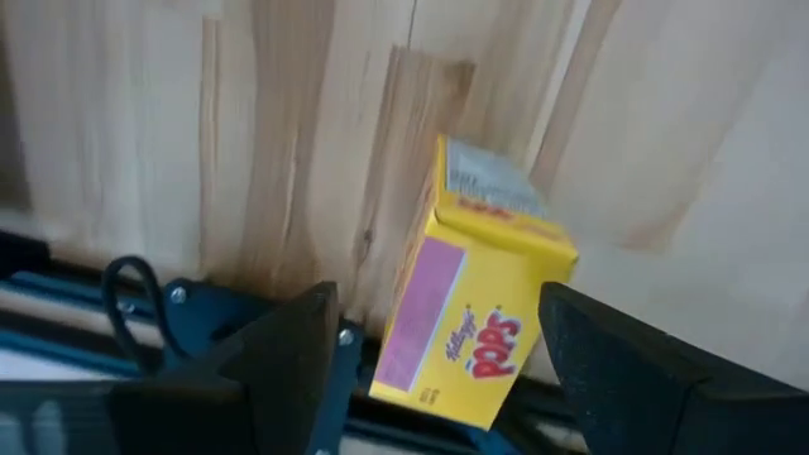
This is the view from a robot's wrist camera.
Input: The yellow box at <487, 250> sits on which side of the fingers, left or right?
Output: right
